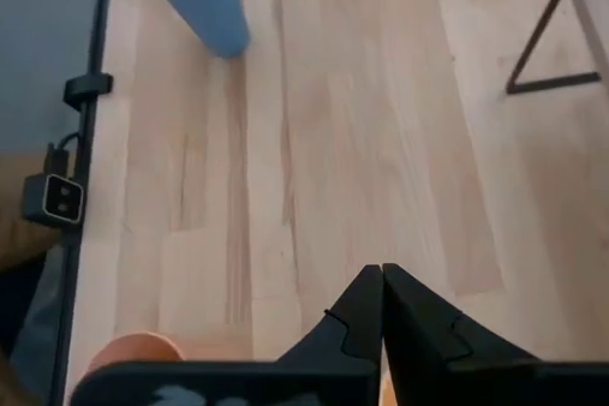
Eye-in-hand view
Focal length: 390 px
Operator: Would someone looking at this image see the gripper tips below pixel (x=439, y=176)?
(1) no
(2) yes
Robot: (2)
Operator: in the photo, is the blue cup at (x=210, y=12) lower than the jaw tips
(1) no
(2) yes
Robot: (1)
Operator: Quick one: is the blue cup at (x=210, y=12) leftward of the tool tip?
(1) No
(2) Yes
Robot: (2)
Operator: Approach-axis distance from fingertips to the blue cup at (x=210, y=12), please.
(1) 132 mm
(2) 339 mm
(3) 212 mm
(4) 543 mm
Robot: (2)
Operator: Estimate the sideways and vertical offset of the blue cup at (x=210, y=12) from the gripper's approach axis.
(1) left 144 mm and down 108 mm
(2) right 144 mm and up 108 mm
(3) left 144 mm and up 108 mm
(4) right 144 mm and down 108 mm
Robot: (3)
